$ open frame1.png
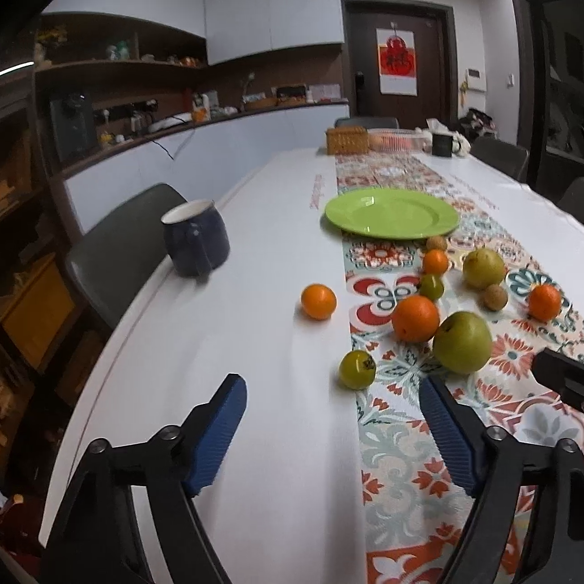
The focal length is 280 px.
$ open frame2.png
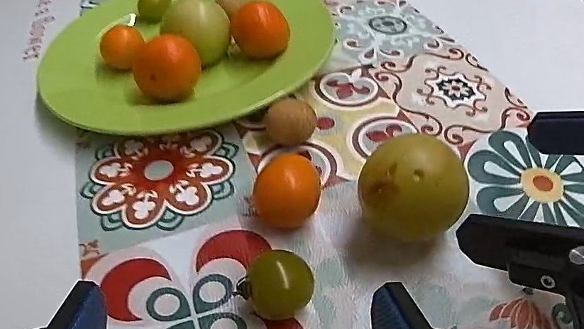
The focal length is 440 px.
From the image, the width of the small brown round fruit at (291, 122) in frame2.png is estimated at three centimetres.
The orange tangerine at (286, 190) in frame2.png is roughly four centimetres across.
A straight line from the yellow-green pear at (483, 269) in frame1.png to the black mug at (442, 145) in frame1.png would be eighty-seven centimetres long.
